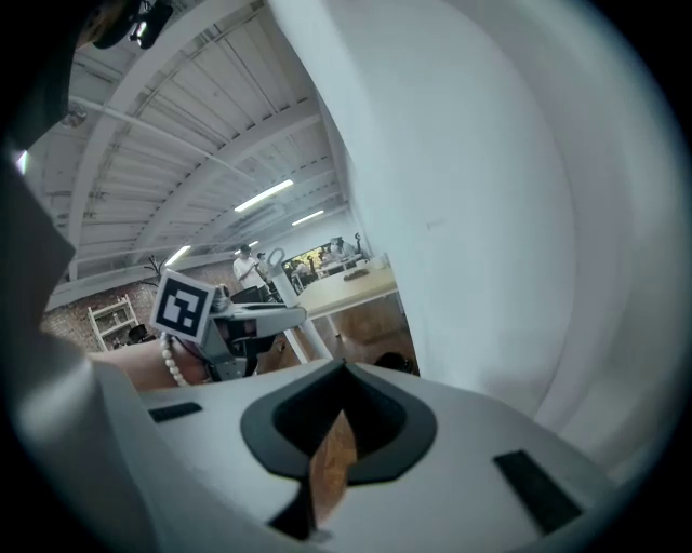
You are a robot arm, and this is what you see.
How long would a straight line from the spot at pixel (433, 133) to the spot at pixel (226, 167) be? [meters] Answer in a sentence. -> Between the spot at pixel (433, 133) and the spot at pixel (226, 167), the distance is 2.72 m.
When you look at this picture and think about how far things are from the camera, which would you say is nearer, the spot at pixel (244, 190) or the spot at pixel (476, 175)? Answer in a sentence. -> For the spot at pixel (244, 190) versus the spot at pixel (476, 175), closer to the camera is the spot at pixel (476, 175).
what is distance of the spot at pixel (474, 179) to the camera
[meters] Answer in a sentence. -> The spot at pixel (474, 179) appears at a camera distance of 0.09 m.
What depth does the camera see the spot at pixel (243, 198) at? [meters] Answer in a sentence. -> The spot at pixel (243, 198) sits 3.27 m from the camera.
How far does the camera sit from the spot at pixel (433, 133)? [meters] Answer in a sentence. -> The estimated depth of the spot at pixel (433, 133) from the camera is 0.10 m.
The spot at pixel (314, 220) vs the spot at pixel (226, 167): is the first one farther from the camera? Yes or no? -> Yes.
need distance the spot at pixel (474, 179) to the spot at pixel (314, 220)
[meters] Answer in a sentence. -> The spot at pixel (474, 179) and the spot at pixel (314, 220) are 5.08 m apart.
